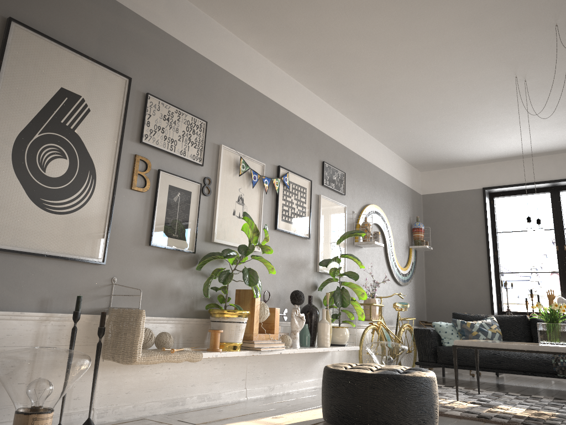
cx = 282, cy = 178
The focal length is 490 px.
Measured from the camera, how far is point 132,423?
284cm

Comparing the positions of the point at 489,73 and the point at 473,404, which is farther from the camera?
the point at 489,73

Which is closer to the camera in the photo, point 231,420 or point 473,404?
point 231,420

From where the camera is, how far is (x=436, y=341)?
5.65m

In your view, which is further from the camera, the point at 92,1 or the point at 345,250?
the point at 345,250

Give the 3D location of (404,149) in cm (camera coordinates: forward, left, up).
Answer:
(692, -172, 42)

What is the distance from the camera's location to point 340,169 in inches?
223

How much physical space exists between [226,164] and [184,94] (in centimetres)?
65

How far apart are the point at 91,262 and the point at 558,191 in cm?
643

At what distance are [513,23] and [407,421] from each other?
311cm

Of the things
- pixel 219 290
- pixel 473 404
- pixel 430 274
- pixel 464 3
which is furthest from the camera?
pixel 430 274

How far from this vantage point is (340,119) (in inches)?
228

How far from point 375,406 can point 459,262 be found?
16.1 feet

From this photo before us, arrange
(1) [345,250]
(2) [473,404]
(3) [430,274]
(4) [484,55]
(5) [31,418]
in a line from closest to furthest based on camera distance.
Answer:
(5) [31,418] → (2) [473,404] → (4) [484,55] → (1) [345,250] → (3) [430,274]

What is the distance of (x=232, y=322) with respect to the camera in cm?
339

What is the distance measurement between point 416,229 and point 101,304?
5.20 metres

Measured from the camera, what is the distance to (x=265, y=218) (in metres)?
4.34

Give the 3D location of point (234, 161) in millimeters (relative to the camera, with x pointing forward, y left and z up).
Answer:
(4060, 401, 142)

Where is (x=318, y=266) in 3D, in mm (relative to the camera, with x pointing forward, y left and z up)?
(4944, -360, -883)

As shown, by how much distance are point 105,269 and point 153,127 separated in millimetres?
1014

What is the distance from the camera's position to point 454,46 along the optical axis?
4328 millimetres

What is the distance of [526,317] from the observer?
5.64m

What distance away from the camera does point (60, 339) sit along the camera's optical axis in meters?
2.68
